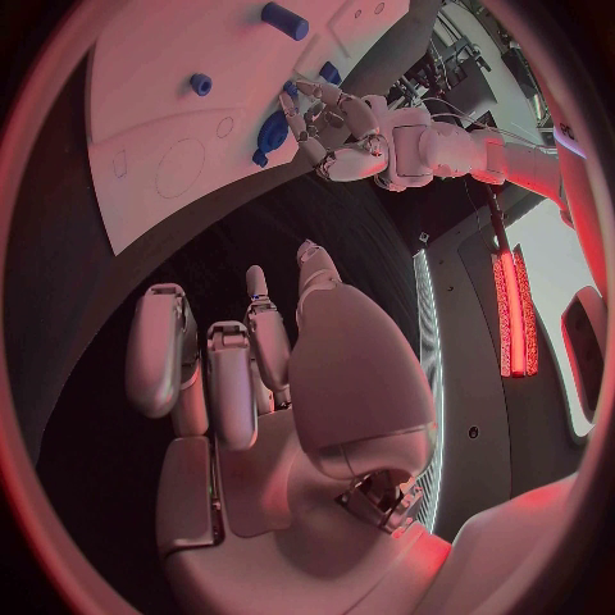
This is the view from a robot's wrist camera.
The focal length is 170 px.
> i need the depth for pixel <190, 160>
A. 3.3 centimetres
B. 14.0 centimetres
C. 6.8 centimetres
B
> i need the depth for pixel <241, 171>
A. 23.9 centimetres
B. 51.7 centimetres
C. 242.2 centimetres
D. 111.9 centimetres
A
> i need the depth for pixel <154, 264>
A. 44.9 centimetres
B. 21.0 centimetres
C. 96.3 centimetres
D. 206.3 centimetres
B
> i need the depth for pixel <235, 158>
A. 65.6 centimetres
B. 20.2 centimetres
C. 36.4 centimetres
B
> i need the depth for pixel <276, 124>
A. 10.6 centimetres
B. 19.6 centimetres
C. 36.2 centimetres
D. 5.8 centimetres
B
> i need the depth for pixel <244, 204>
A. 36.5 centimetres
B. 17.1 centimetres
A
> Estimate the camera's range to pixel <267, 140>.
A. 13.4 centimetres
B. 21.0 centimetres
B
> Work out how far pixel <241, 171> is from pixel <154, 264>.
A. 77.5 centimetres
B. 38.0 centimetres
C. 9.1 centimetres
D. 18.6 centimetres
D
